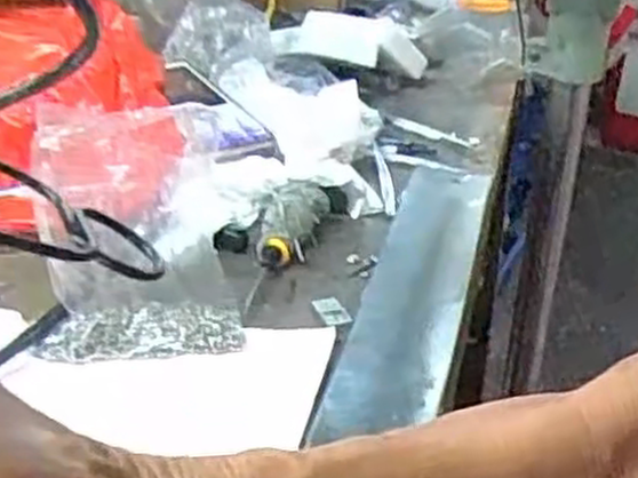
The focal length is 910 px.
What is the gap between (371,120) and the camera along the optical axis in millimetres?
696

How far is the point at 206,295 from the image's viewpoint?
0.48 meters

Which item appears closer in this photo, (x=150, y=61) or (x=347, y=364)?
(x=347, y=364)

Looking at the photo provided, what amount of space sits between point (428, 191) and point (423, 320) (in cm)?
16.1

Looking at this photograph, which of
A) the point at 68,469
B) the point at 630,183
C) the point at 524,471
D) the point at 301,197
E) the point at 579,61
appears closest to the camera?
the point at 68,469

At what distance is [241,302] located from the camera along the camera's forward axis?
0.48m

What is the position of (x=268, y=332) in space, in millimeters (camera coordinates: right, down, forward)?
(-25, 47, 462)

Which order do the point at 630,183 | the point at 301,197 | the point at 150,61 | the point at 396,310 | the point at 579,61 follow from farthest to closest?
the point at 630,183 > the point at 579,61 > the point at 150,61 > the point at 301,197 > the point at 396,310

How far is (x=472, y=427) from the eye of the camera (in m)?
0.25

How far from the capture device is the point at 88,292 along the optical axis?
1.524 feet

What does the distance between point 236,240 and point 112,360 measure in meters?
0.13

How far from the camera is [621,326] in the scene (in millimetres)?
1984

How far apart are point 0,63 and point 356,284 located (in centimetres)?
30.5

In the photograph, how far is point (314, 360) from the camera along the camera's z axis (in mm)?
464

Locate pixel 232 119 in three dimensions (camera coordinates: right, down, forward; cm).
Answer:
(-5.6, -7.8, 63.6)

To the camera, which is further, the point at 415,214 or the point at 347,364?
the point at 415,214

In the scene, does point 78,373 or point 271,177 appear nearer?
point 78,373

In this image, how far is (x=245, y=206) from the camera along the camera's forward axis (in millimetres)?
590

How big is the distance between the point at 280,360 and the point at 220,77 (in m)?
0.31

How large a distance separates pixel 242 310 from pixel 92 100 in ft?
0.72

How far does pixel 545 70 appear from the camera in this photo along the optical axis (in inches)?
31.82

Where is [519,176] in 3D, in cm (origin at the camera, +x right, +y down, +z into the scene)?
(19.2, -6.0, 87.0)

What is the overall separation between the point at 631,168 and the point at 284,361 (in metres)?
2.22
